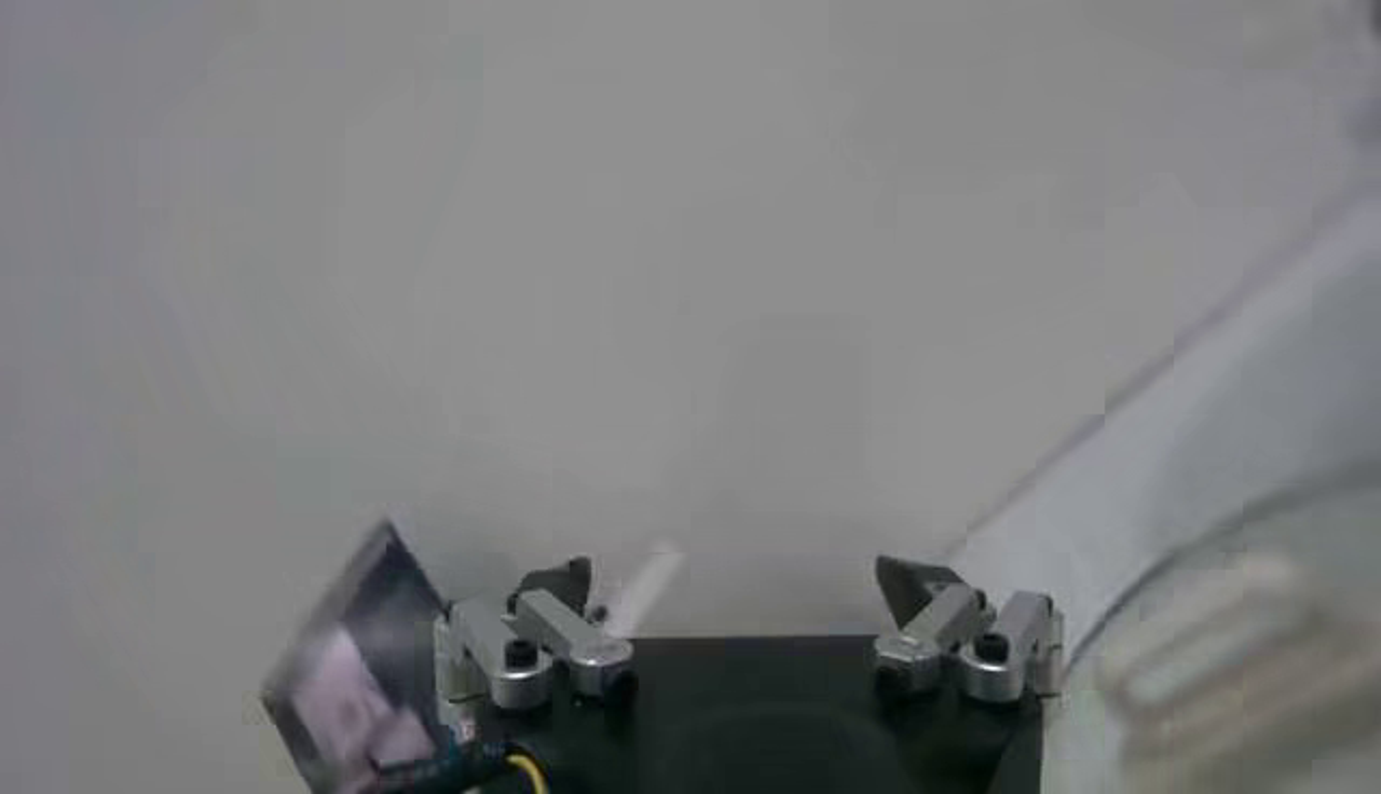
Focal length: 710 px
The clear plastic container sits three hundred twenty-eight millimetres from the camera.
